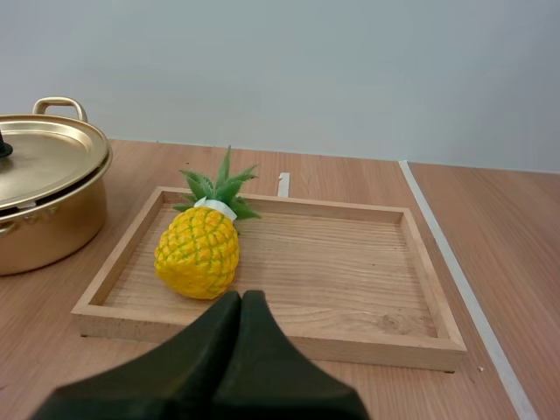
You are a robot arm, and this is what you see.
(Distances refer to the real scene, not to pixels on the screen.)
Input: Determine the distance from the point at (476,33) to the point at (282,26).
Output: 8.8 in
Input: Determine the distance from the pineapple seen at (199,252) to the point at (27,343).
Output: 5.3 in
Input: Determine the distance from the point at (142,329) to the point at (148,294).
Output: 1.4 in
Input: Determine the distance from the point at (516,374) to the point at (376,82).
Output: 13.3 in
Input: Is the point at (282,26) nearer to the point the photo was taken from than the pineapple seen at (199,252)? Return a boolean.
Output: false
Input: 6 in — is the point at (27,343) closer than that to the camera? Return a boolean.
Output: false
